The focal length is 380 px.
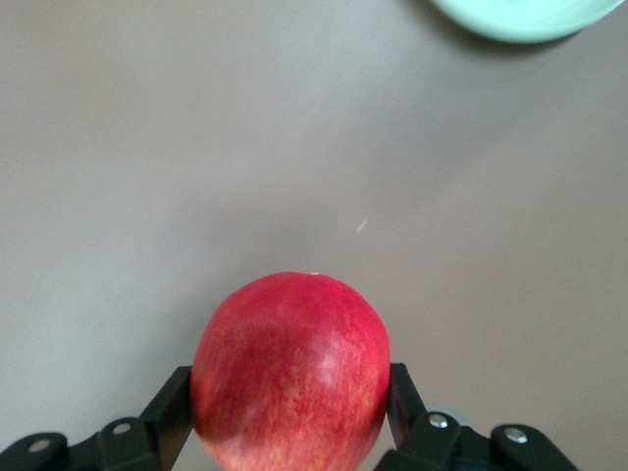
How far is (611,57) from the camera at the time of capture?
321 mm

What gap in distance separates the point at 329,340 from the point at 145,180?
262 mm

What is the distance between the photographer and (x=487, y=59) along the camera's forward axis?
1.030 feet

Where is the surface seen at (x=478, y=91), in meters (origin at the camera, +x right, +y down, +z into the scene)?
(0.137, -0.123, 0.320)

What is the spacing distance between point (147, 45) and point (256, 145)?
0.113 metres

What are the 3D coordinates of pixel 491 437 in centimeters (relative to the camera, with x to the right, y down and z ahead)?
(4.8, 5.5, 10.4)

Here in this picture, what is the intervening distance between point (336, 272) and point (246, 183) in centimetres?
11.3

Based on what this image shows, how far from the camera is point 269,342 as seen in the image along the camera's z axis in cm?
11.8

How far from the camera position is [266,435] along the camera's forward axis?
11.1cm

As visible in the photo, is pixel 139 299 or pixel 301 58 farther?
pixel 139 299

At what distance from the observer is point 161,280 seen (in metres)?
0.342

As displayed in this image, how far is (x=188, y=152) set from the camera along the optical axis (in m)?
0.317

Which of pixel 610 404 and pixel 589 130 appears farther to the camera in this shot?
pixel 610 404

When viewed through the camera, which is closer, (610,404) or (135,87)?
(135,87)

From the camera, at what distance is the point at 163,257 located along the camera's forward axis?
0.337 metres

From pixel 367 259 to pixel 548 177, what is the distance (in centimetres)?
18.0

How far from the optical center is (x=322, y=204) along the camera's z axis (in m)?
0.335
